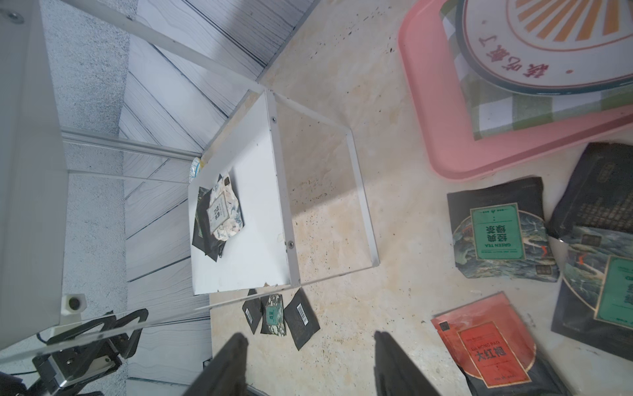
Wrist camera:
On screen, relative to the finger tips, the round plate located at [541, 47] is higher.
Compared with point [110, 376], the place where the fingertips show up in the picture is higher.
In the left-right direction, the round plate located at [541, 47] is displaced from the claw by 19.3 cm to the right.
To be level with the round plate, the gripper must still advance 16.6 cm.
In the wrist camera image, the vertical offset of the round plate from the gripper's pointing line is 12.0 cm up.
